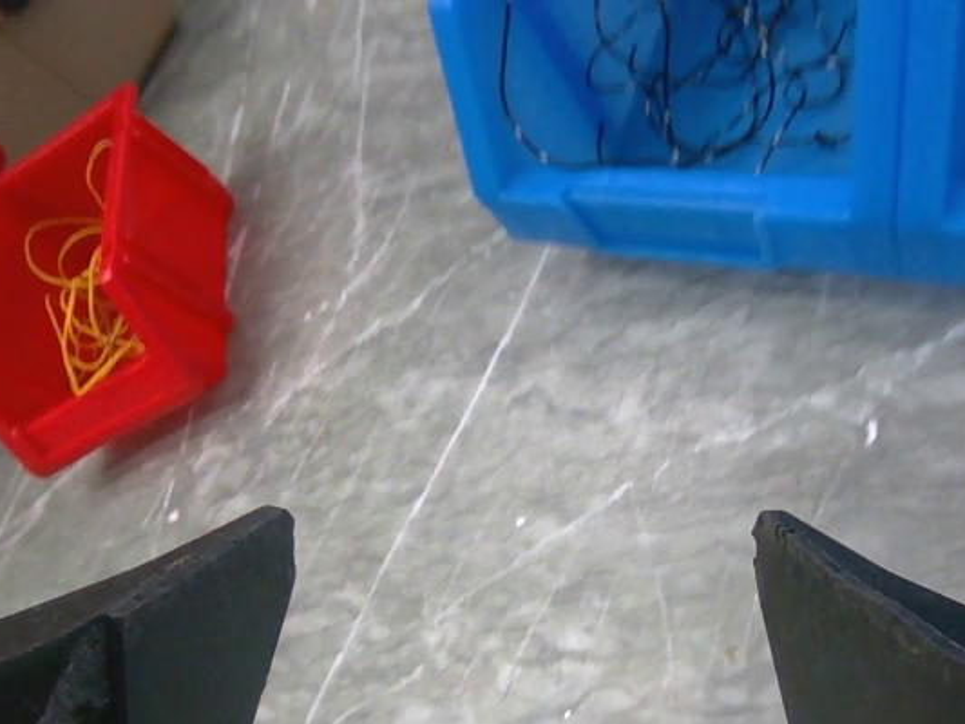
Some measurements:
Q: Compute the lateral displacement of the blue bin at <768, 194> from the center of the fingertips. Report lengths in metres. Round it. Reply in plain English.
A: The side offset from the fingertips to the blue bin at <768, 194> works out to 0.07 metres right.
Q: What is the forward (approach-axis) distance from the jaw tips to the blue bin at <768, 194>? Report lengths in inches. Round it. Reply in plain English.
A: The fingertips would draw level with the blue bin at <768, 194> after a forward move of 5 inches.
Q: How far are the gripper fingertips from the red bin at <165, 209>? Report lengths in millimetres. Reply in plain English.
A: The red bin at <165, 209> sits 353 millimetres from the gripper's fingertips.
